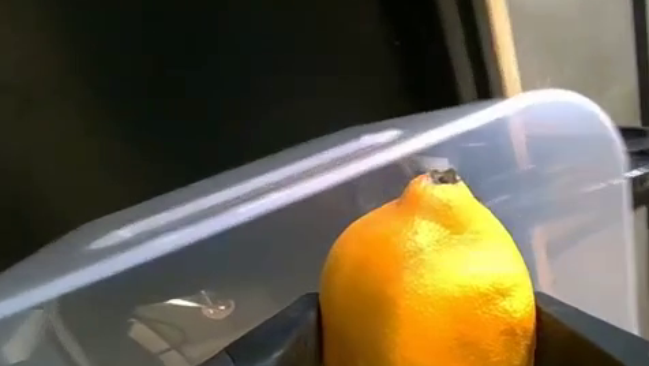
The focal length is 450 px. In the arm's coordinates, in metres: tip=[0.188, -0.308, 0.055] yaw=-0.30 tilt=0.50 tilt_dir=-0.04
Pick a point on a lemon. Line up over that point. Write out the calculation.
Lemon: at (428, 329)
Going straight down, the gripper lands at: (432, 311)
Error right in the image ≈ -0.014 m
Error up in the image ≈ 0.006 m (measured parallel to the ground, though from here the point appears below the landing spot)
Image right, in the arm's axes = (cos(yaw), sin(yaw)) = (cos(-0.30), sin(-0.30)) = (0.955, -0.296)
Image up, in the arm's axes = (-sin(yaw), cos(yaw)) = (0.296, 0.955)
Move = error right · image right + error up · image up = -0.014 · (0.955, -0.296) + 0.006 · (0.296, 0.955) = (-0.012, 0.010) m
New position = tip + move = (0.188, -0.308) + (-0.012, 0.010) = (0.176, -0.298) m
Distance to move = √((-0.012)² + 0.010²) = 0.016 m
Lined up before moving (within 0.02 m)? 0.016 < 0.02, so yes
